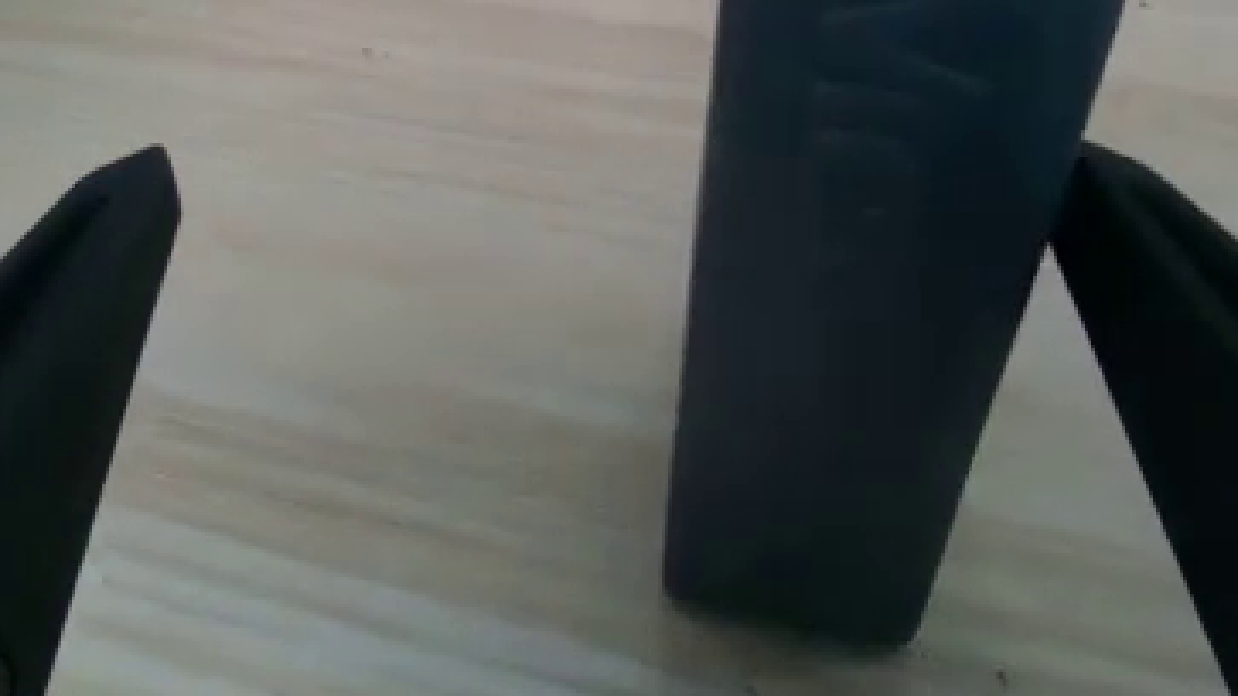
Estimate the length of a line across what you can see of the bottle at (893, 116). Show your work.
Real span ~ 3.2 cm
Edge pixels: (709, 96), (1079, 137)
Span in pixels = sqrt((1079 - 709)**2 + (137 - 96)**2) = 372 px
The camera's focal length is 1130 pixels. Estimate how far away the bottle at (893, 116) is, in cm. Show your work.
Depth = focal length * real span / span in pixels = 1130 * 3.2 / 372 = 9.7 cm
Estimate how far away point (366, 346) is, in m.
0.195
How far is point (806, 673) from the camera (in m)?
0.143
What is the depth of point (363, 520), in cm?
16.5
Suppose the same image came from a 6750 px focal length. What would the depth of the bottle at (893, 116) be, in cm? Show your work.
Depth = focal length * real span / span in pixels = 6750 * 3.2 / 372 = 58.1 cm
